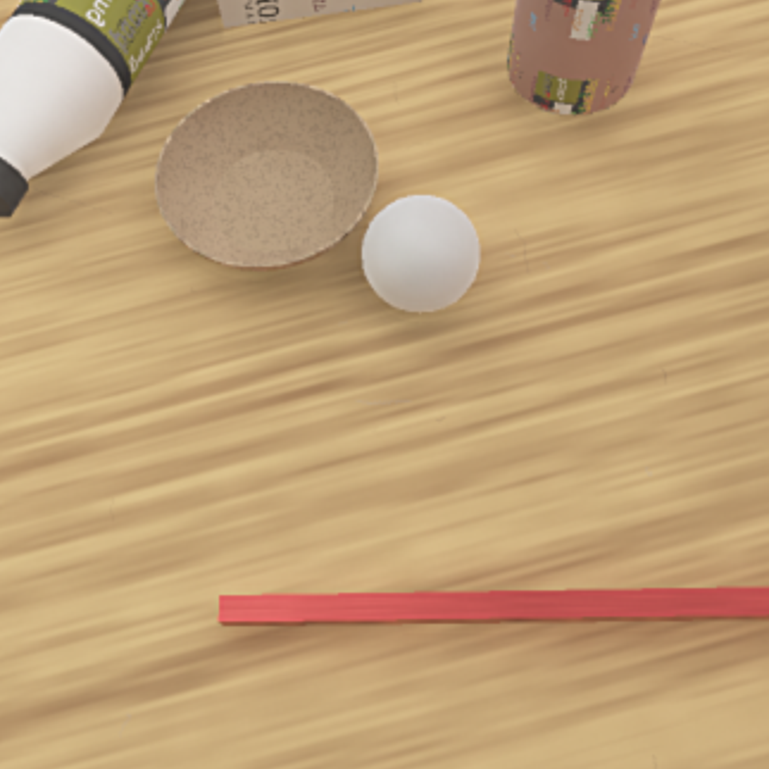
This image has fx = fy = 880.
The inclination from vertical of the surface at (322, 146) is 53°.
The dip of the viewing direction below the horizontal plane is 68°.
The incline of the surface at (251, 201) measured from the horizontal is 0°.
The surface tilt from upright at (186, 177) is 45°.
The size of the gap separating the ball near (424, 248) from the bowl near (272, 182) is 0.5 cm.
